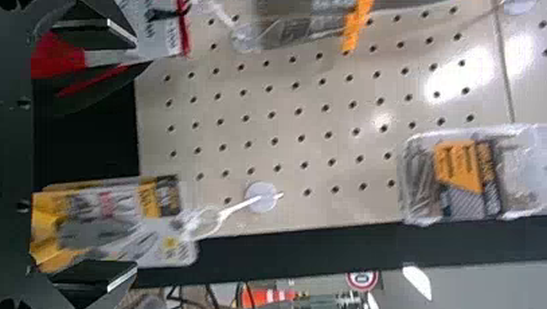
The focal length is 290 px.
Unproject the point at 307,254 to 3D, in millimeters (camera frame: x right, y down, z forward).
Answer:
(39, 116, 338)

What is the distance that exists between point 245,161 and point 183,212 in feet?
0.338

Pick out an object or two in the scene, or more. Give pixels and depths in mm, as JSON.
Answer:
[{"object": "yellow-handled tool pack", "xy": [114, 221], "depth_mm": 236}]

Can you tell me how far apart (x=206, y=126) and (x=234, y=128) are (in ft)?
0.106

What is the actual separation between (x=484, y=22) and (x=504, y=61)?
0.046 metres

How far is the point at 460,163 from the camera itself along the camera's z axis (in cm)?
20.4

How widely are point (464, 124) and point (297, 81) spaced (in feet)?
0.583

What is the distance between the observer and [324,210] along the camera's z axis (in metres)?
0.307

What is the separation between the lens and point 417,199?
0.206m

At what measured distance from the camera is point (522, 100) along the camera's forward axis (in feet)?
0.950

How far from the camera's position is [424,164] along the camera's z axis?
207 mm

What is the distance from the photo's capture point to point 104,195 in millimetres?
236

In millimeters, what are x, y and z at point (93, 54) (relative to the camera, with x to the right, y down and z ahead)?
(-158, -88, 255)

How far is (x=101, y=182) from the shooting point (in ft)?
0.839

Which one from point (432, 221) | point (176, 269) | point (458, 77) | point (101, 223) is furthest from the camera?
point (176, 269)

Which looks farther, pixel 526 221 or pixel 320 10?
pixel 526 221

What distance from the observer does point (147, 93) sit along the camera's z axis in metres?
0.337

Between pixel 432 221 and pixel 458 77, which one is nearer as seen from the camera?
pixel 432 221
